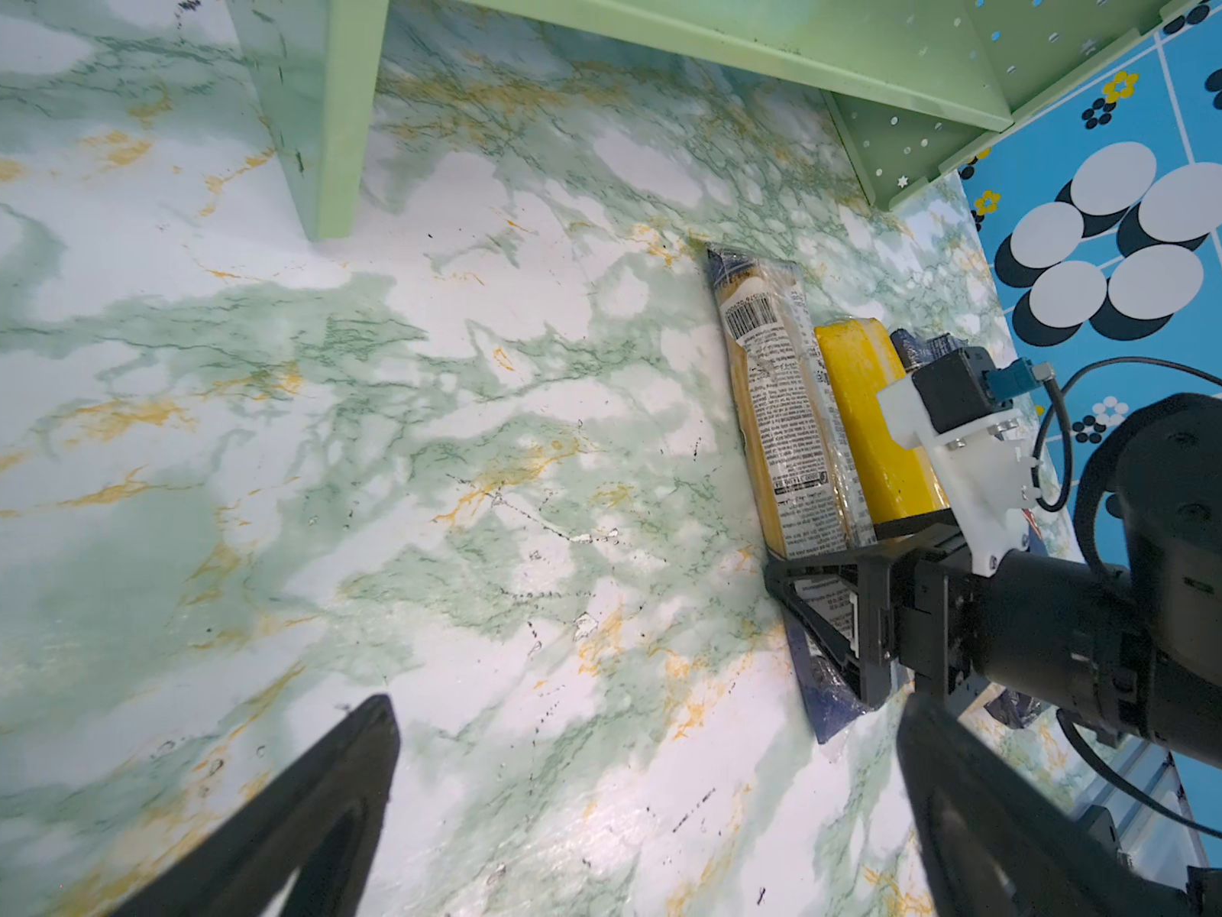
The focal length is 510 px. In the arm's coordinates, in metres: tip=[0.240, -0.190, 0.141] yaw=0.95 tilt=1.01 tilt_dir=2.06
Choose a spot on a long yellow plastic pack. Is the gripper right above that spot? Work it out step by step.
Long yellow plastic pack: at (896, 472)
Spot straight below the gripper: (440, 689)
Error right in the picture ≈ 0.282 m
Error up in the picture ≈ 0.123 m
Picture right, in the arm's axes = (cos(yaw), sin(yaw)) = (cos(0.95), sin(0.95)) = (0.582, 0.813)
Picture up, in the arm's axes = (-sin(yaw), cos(yaw)) = (-0.813, 0.582)
Move = error right × picture right + error up × picture up = 0.282 × (0.582, 0.813) + 0.123 × (-0.813, 0.582) = (0.064, 0.301) m
Goal = tip + move = (0.240, -0.190) + (0.064, 0.301) = (0.304, 0.111) m
Distance to move = √(0.064² + 0.301²) = 0.308 m
Lined up (within 0.02 m)? 0.308 ≥ 0.02, so no
